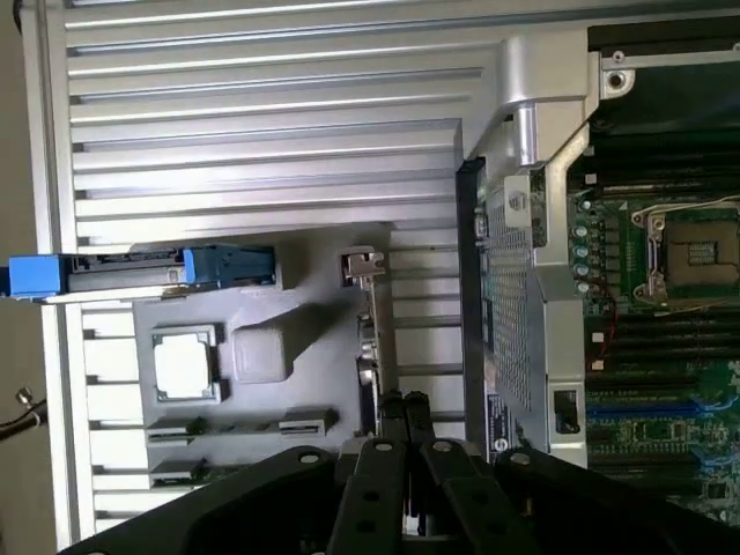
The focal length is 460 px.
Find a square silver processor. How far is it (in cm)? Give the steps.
Position in the image: (183, 369)
Edge pixels: (184, 327), (189, 402)
Span in the image = √((189 - 184)² + (402 - 327)²) = 75 px
True span ≈ 6.1 cm
Depth = focal length · true span / span in the image = 460 · 6.1 / 75 = 37.4 cm
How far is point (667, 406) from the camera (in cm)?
34.2
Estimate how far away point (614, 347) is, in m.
0.342
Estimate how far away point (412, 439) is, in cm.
12.1
